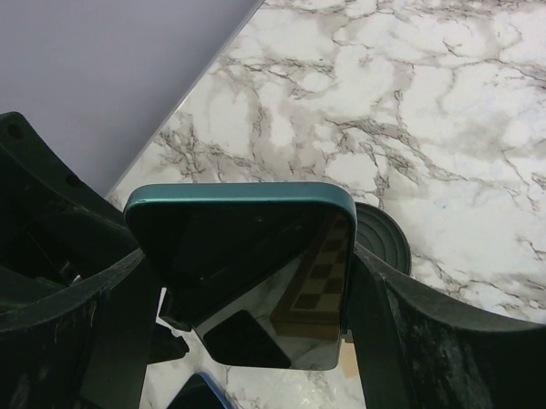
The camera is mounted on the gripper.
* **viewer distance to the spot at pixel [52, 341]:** 7.2 cm.
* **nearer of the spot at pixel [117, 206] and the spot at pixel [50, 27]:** The spot at pixel [50, 27].
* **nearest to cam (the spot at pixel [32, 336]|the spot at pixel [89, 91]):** The spot at pixel [32, 336].
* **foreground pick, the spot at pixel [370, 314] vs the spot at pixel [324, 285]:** The spot at pixel [370, 314].
